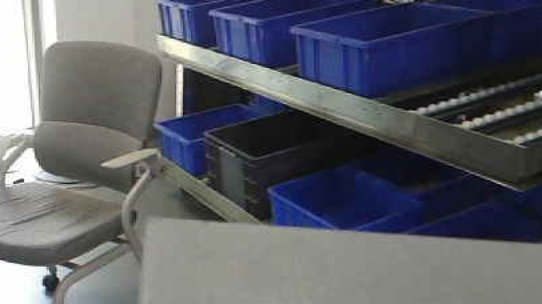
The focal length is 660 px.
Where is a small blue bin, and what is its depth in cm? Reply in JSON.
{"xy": [341, 198], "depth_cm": 236.3}
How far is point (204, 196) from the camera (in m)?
2.739
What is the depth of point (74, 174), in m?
1.977
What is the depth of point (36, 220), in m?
1.811
